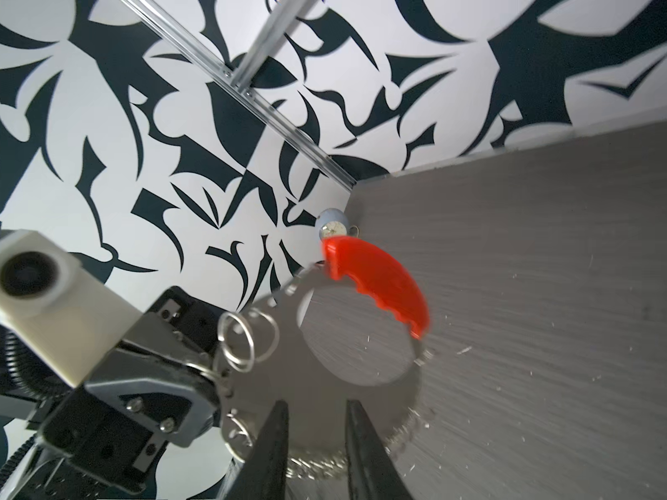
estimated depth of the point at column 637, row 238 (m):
0.344
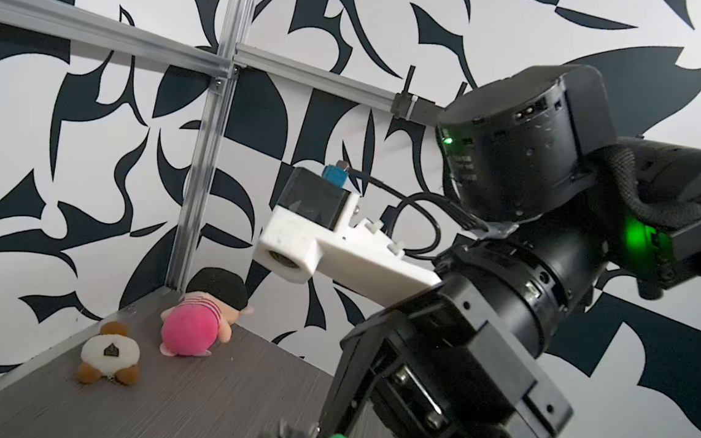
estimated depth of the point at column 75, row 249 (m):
0.538
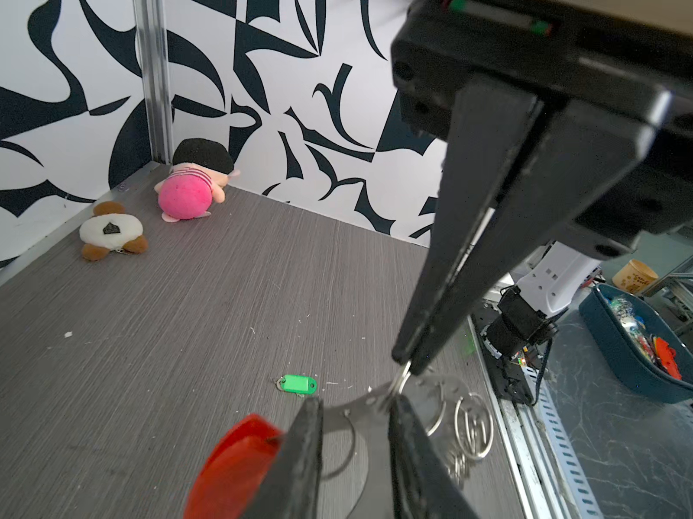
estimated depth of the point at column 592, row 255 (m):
0.114
